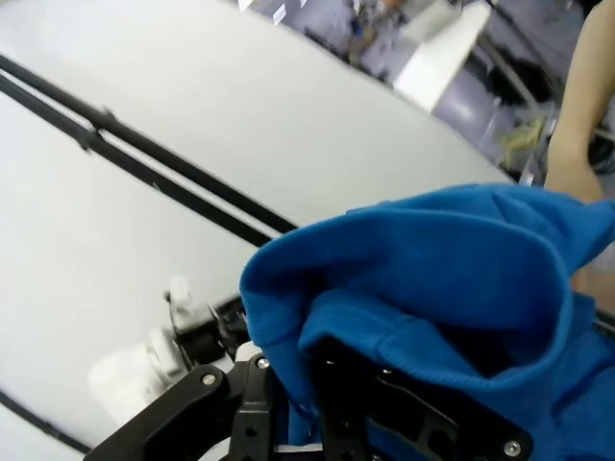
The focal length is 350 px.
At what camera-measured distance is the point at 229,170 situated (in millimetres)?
688

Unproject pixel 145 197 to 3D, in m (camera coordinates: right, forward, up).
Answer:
(-0.300, 0.580, 0.071)

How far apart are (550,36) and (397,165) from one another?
2.750 metres

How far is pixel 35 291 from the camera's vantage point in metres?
0.490

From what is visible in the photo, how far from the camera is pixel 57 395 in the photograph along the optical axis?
0.508 m

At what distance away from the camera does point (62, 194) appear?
1.685 ft

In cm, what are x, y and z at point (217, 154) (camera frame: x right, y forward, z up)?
(-18.8, 67.1, 16.5)

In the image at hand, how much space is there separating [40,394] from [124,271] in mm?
330

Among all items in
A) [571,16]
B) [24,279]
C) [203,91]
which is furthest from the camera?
[571,16]

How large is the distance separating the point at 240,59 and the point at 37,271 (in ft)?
1.954

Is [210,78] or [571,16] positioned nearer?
[210,78]

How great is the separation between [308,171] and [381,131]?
240mm

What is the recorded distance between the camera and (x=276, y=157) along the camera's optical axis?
2.397ft

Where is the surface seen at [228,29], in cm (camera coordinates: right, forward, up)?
(-18.6, 66.8, 46.2)

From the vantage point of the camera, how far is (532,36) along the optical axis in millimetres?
2387

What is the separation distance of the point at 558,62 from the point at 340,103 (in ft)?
7.953

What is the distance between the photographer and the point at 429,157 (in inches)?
36.90

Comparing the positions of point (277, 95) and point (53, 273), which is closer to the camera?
point (53, 273)

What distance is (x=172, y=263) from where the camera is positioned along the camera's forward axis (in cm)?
61.3

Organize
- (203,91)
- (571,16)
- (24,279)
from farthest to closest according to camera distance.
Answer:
(571,16), (203,91), (24,279)

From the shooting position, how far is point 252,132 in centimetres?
69.8

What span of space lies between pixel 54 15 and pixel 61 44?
0.295 ft

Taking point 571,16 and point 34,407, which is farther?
point 571,16
